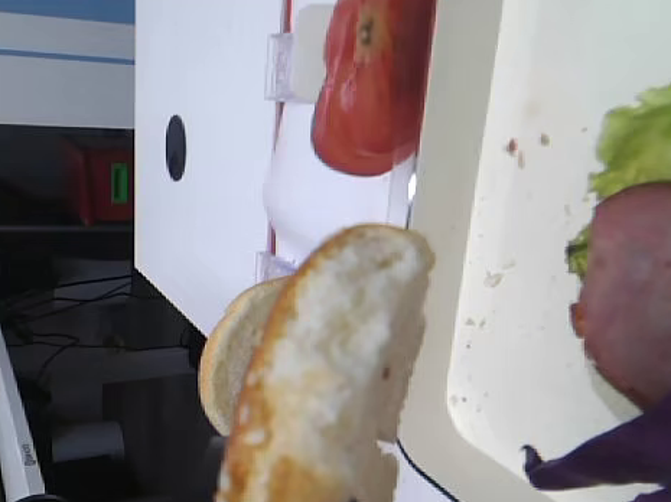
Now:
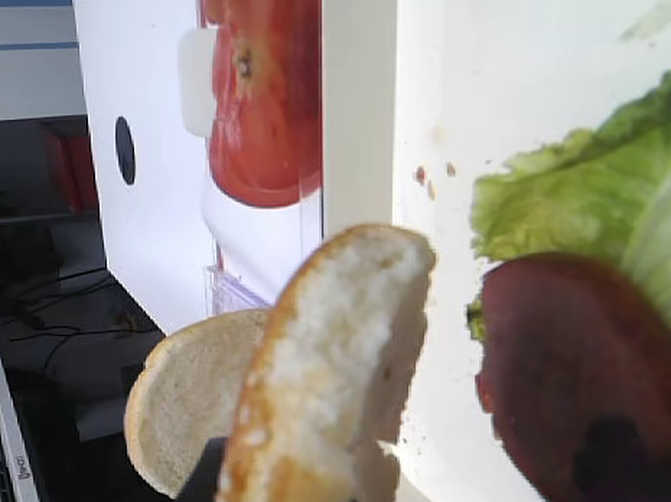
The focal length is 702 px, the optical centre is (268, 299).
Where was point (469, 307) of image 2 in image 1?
[571, 244]
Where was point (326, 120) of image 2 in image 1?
[429, 92]
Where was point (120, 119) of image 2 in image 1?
[174, 117]
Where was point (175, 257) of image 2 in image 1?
[219, 248]
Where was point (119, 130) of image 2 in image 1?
[171, 128]
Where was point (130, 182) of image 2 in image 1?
[177, 178]
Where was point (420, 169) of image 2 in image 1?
[512, 142]
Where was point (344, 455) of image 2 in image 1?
moved
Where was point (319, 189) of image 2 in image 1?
[409, 158]
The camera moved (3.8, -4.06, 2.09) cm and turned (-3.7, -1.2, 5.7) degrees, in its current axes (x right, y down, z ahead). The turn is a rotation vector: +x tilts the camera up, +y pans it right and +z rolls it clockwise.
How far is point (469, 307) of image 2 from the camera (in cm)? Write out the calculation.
Match in image 1: (571, 244)
Lens distortion: small
With the camera's turn undone = (571, 244) rotated by (3.7, 1.2, -5.7) degrees = (582, 166)
Disparity in y = 166 − 307 = -141 px
Pixels from centre = 166 − 299 = -133 px
Depth = (focal length × move down − pixels from centre × move ahead) ÷ disparity = (702 × (-4.06) − (-133) × 2.09) ÷ (-141) = (-2850.12 − (-277.97)) ÷ (-141) = -2572.15 ÷ (-141) = 18.2 cm
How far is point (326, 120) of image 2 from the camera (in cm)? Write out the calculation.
Match in image 1: (429, 92)
Lens distortion: small
With the camera's turn undone = (429, 92) rotated by (3.7, 1.2, -5.7) degrees = (424, 24)
Disparity in x = 424 − 326 = 98 px
Pixels from centre = 424 − 268 = 156 px
Depth = (focal length × move right − pixels from centre × move ahead) ÷ disparity = (702 × 3.8 − 156 × 2.09) ÷ 98 = (2667.6 − 326.04) ÷ 98 = 2341.56 ÷ 98 = 23.9 cm
